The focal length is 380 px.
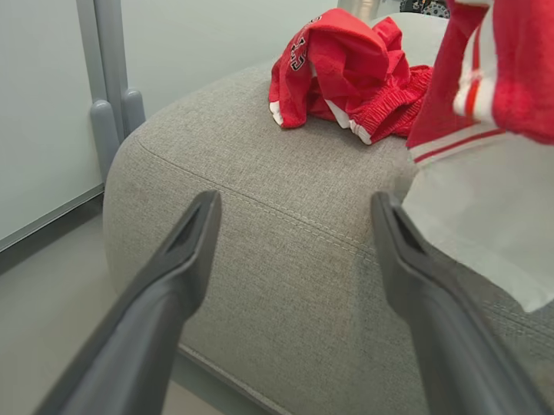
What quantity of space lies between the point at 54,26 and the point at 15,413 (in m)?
0.494

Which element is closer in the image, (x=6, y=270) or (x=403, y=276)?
(x=403, y=276)

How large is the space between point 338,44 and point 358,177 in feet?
0.366

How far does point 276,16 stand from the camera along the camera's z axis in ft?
3.199

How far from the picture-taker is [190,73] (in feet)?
2.563

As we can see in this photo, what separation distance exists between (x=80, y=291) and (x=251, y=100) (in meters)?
0.420

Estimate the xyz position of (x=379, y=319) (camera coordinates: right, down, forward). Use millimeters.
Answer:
(76, 81, 277)

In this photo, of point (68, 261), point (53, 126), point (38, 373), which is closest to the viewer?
point (38, 373)

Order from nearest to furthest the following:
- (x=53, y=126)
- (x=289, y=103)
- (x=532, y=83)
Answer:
(x=532, y=83) → (x=289, y=103) → (x=53, y=126)

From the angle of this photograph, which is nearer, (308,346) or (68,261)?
(308,346)

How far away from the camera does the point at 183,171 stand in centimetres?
34.1

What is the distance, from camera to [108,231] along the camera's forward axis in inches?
16.10

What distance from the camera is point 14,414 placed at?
0.455m

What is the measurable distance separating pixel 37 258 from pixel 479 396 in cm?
72.2

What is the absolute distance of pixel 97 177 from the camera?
0.677 meters

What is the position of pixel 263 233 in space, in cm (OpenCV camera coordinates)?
(-0.9, 2.1, 30.8)

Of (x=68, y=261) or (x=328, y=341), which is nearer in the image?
(x=328, y=341)

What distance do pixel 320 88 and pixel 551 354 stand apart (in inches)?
10.28

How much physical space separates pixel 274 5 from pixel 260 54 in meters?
0.127

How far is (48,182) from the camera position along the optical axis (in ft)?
1.942

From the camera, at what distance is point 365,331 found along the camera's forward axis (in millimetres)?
283

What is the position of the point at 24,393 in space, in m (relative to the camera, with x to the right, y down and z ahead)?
(-0.310, 0.230, 0.475)

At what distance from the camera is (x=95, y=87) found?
597 millimetres
